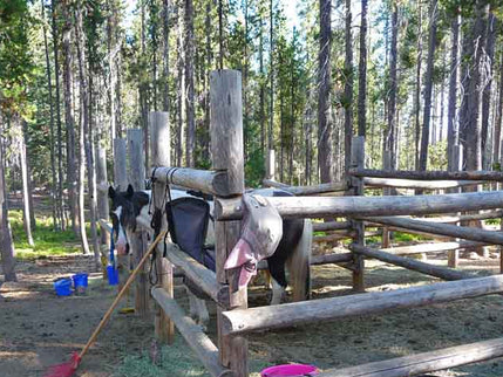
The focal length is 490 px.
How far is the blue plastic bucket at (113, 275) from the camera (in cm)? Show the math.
Edge pixels: (111, 263), (112, 285)
Actual size ≈ 34.9 cm
Apparent size = √((112 − 111)² + (285 − 263)²) = 22 px
Distance = focal length × actual size / apparent size = 490 × 34.9 / 22 = 777.3 cm
